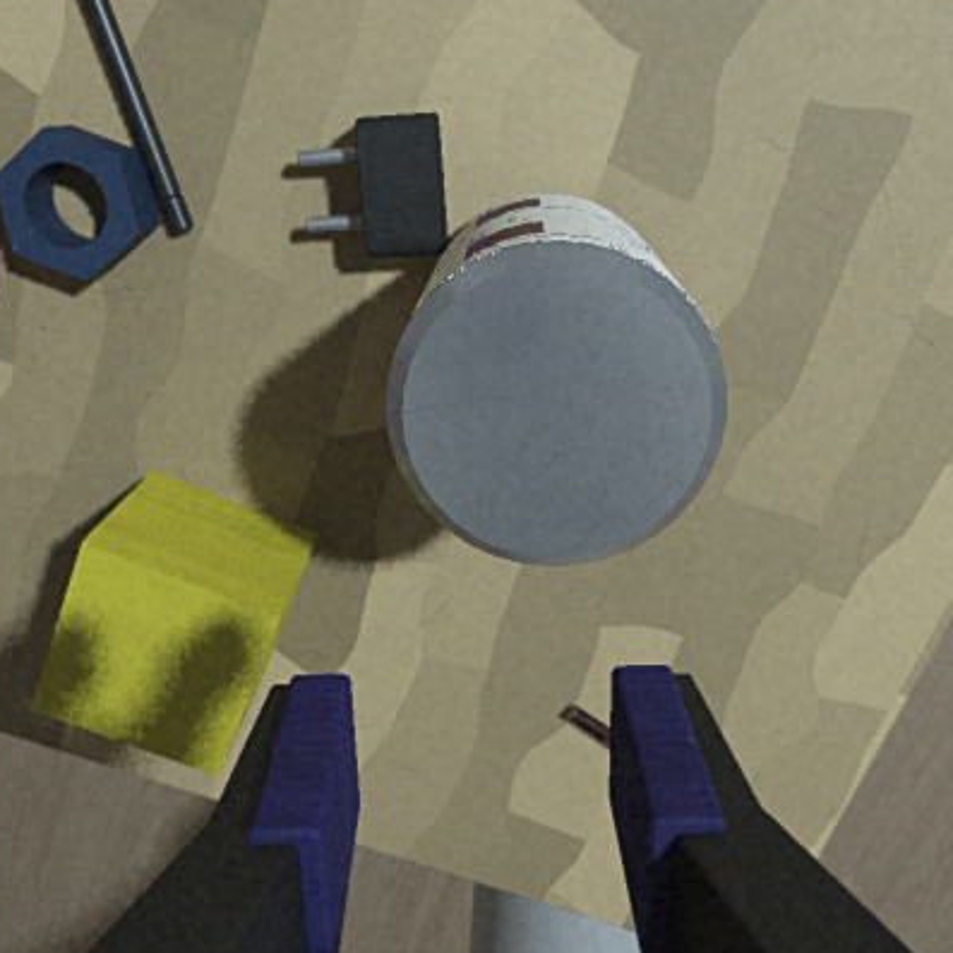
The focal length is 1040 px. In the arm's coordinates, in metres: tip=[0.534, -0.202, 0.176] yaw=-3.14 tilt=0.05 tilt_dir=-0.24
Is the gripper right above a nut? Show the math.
Nut: at (44, 219)
Where the gripper would land: (500, 454)
Offset right in the image: about -0.138 m
Offset up in the image: about 0.042 m
Image right, in the arm's axes = (cos(yaw), sin(yaw)) = (cos(-3.14), sin(-3.14)) = (-1.000, -0.002)
Image up, in the arm's axes = (-sin(yaw), cos(yaw)) = (0.002, -1.000)
Move = offset right * image right + offset up * image up = -0.138 * (-1.000, -0.002) + 0.042 * (0.002, -1.000) = (0.138, -0.042) m
Goal = tip + move = (0.534, -0.202) + (0.138, -0.042) = (0.672, -0.244) m
Distance to move = sqrt(0.138^2 + (-0.042)^2) = 0.144 m
Lined up (within 0.02 m)? 0.144 >= 0.02, so no
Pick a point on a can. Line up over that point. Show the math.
Can: at (555, 387)
Where the gripper would land: (500, 454)
Offset right in the image: about 0.012 m
Offset up in the image: about 0.015 m
Image right, in the arm's axes = (cos(yaw), sin(yaw)) = (cos(-3.14), sin(-3.14)) = (-1.000, -0.002)
Image up, in the arm's axes = (-sin(yaw), cos(yaw)) = (0.002, -1.000)
Move = offset right * image right + offset up * image up = 0.012 * (-1.000, -0.002) + 0.015 * (0.002, -1.000) = (-0.012, -0.015) m
Goal = tip + move = (0.534, -0.202) + (-0.012, -0.015) = (0.522, -0.217) m
Distance to move = sqrt((-0.012)^2 + (-0.015)^2) = 0.019 m
Lined up already (within 0.02 m)? 0.019 < 0.02, so yes
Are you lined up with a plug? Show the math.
Plug: at (392, 186)
Where the gripper would land: (500, 454)
Offset right in the image: about -0.031 m
Offset up in the image: about 0.050 m
Image right, in the arm's axes = (cos(yaw), sin(yaw)) = (cos(-3.14), sin(-3.14)) = (-1.000, -0.002)
Image up, in the arm's axes = (-sin(yaw), cos(yaw)) = (0.002, -1.000)
Move = offset right * image right + offset up * image up = -0.031 * (-1.000, -0.002) + 0.050 * (0.002, -1.000) = (0.031, -0.050) m
Goal = tip + move = (0.534, -0.202) + (0.031, -0.050) = (0.565, -0.252) m
Distance to move = sqrt(0.031^2 + (-0.050)^2) = 0.059 m
Lined up (within 0.02 m)? 0.059 >= 0.02, so no
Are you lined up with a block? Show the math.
Block: at (174, 620)
Where the gripper would land: (500, 454)
Offset right in the image: about -0.096 m
Offset up in the image: about -0.067 m
Image right, in the arm's axes = (cos(yaw), sin(yaw)) = (cos(-3.14), sin(-3.14)) = (-1.000, -0.002)
Image up, in the arm's axes = (-sin(yaw), cos(yaw)) = (0.002, -1.000)
Move = offset right * image right + offset up * image up = -0.096 * (-1.000, -0.002) + (-0.067) * (0.002, -1.000) = (0.096, 0.067) m
Goal = tip + move = (0.534, -0.202) + (0.096, 0.067) = (0.630, -0.135) m
Distance to move = sqrt(0.096^2 + 0.067^2) = 0.117 m
Lined up (within 0.02 m)? 0.117 >= 0.02, so no
